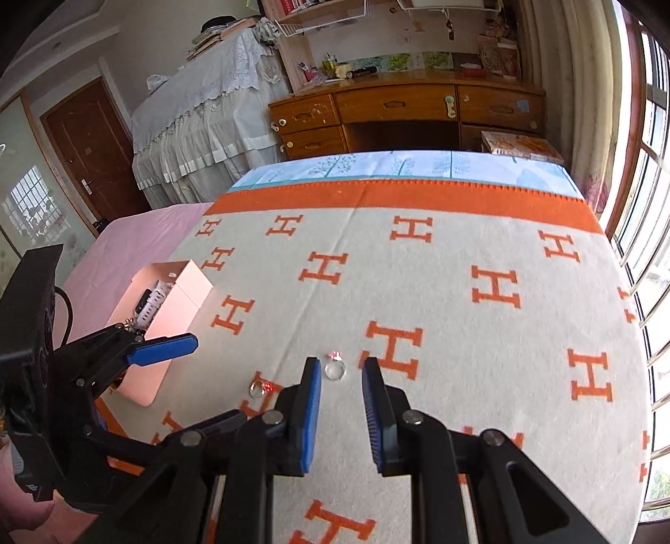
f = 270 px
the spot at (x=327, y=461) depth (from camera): 15 cm
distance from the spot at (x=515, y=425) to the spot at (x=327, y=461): 13 cm
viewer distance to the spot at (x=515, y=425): 13 cm
